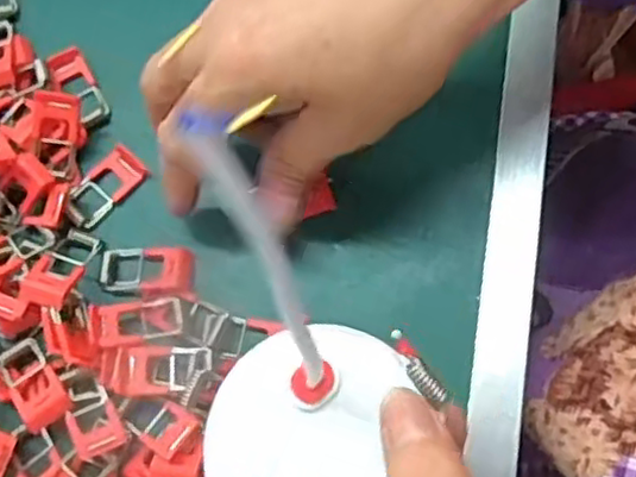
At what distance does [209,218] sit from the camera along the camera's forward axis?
12.73 inches

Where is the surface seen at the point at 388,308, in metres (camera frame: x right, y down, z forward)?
(0.028, 0.028, 0.311)

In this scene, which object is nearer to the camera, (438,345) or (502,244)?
(438,345)

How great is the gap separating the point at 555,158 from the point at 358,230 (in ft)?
0.56

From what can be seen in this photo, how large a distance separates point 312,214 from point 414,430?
0.415 feet

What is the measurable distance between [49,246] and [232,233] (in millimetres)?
74

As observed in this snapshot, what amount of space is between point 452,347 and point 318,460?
0.10 meters

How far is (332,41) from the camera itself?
0.24 metres

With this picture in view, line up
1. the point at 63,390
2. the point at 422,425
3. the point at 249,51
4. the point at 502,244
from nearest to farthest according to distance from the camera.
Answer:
the point at 422,425 → the point at 249,51 → the point at 63,390 → the point at 502,244

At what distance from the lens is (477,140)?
1.081 feet

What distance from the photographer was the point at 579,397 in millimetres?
330

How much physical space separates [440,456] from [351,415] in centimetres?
3.0

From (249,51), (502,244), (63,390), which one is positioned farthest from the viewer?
(502,244)

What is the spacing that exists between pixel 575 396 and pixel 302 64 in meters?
0.19

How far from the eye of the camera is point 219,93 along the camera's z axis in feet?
0.81

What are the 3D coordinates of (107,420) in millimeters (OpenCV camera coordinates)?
(-79, 69, 297)

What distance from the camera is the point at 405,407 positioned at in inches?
8.52

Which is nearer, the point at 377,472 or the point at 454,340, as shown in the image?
the point at 377,472

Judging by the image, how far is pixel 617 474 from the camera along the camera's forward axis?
0.30m

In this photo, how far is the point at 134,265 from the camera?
31.8cm

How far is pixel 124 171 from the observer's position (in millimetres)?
330

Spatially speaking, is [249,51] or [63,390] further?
[63,390]

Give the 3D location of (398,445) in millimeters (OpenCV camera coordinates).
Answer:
(22, 56, 211)
